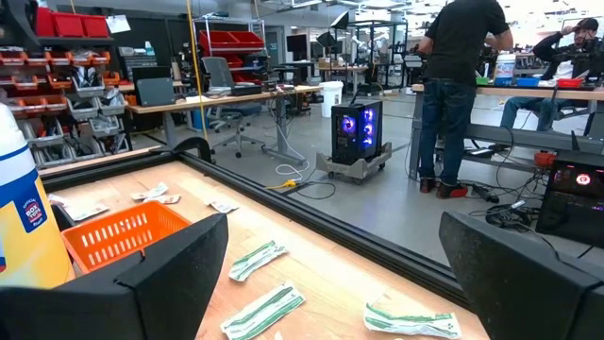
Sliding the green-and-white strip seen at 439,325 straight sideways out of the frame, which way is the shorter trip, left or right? right
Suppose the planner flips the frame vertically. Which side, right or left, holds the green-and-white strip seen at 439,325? right
